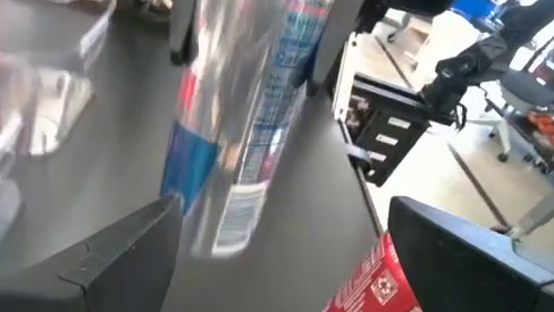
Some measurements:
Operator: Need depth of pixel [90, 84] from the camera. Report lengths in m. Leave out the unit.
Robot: 0.42
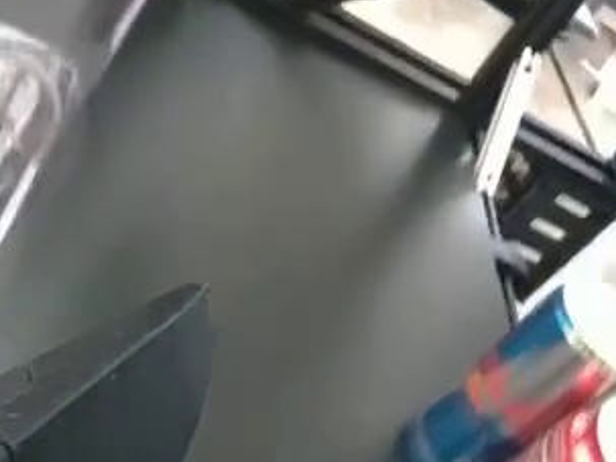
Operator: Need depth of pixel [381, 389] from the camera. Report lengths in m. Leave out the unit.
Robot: 0.39
